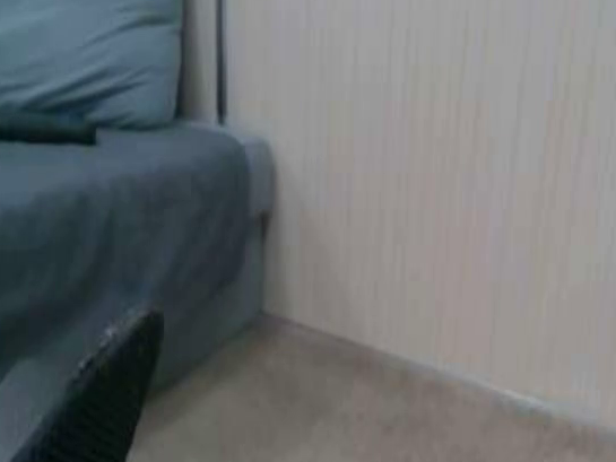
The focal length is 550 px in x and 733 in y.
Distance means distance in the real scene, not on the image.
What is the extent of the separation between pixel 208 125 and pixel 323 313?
0.362 meters

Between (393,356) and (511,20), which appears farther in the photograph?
(393,356)

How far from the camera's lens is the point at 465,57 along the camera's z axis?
2.899 feet

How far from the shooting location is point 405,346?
1033 mm

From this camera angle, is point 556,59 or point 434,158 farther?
point 434,158

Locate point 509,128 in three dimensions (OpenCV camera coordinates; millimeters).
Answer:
(325, -124, 866)

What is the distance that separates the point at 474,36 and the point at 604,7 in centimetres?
19.0

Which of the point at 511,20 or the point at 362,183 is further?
the point at 362,183

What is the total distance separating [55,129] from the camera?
0.896 metres

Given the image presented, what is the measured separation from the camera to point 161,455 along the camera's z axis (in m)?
0.778

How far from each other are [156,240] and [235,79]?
39.0 centimetres

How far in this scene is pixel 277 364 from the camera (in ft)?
3.283

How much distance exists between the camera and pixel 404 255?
1.002 meters

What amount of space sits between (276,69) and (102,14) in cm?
31.2

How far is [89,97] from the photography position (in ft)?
3.285

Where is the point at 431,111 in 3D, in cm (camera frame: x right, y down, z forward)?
(21.1, -15.2, 92.8)

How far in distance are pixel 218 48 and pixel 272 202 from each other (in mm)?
253

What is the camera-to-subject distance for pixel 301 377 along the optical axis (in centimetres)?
96.5

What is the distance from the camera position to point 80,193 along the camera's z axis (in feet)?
2.362

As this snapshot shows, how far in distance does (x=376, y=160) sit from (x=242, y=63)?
31.3 centimetres

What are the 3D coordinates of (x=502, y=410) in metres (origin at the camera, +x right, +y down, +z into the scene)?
(0.336, 0.232, 0.903)
